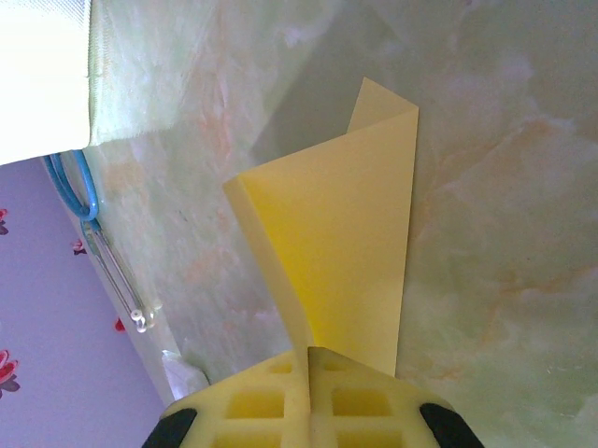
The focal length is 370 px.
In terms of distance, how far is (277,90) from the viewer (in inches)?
5.00

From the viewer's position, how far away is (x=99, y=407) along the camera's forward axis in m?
0.645

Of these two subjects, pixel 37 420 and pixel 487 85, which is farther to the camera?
pixel 37 420

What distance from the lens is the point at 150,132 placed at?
225mm

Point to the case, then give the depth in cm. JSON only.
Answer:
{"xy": [42, 74], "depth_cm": 24.4}

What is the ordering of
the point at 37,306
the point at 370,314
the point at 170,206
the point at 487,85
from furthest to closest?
1. the point at 37,306
2. the point at 170,206
3. the point at 370,314
4. the point at 487,85

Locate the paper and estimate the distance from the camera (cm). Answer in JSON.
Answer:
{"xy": [349, 244], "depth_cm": 11.7}

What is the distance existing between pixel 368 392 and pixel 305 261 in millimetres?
61

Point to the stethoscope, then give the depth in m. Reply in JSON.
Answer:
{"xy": [98, 244], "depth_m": 0.489}

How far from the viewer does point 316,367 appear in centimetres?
7.9

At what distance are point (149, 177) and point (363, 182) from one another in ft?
0.638

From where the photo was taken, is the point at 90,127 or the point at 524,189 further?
the point at 90,127

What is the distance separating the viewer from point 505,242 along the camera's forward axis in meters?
0.088

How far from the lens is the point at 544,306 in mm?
86

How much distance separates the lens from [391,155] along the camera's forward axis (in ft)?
0.332

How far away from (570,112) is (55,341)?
0.789 metres

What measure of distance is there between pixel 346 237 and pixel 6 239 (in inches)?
30.24

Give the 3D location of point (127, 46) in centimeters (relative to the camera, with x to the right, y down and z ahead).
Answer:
(-9.9, -10.2, 20.5)

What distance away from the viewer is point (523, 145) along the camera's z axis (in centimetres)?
7.7

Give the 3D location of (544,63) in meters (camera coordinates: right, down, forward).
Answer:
(0.047, -0.031, 0.070)
